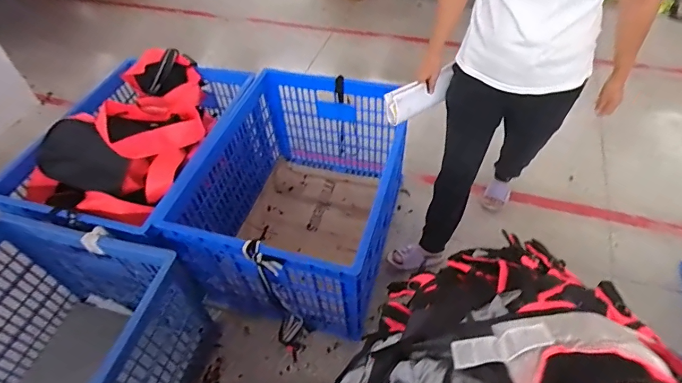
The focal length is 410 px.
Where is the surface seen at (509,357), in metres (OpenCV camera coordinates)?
(0.217, 0.214, 0.524)

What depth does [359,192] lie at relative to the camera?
178.3 centimetres

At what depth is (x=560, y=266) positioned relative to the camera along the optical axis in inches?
33.75

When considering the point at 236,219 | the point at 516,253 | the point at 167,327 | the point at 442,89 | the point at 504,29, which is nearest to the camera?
the point at 516,253

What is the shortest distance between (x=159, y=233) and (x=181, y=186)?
0.153 m

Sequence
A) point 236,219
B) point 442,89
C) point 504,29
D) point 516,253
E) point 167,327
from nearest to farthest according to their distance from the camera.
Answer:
point 516,253, point 504,29, point 167,327, point 442,89, point 236,219

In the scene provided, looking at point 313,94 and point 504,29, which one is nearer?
point 504,29

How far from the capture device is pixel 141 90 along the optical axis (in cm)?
165.8

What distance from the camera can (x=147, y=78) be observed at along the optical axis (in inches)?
64.49

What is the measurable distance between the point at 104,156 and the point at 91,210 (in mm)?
166

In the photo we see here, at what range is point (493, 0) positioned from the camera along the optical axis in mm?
1008

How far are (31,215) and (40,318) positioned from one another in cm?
37.2

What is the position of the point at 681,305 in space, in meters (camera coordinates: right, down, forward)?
(1.159, 0.387, 1.379)

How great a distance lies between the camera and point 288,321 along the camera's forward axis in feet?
4.593

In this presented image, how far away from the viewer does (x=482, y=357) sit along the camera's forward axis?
0.535 metres

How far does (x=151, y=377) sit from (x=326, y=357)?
546 mm

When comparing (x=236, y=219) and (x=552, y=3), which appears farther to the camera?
(x=236, y=219)

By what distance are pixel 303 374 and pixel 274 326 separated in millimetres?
190

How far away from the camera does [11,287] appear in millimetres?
1203

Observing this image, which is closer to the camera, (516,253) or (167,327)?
(516,253)

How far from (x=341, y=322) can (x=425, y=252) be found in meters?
0.433

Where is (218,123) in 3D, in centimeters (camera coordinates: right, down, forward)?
(-42.5, -23.5, 140.8)

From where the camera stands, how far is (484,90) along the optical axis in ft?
4.026
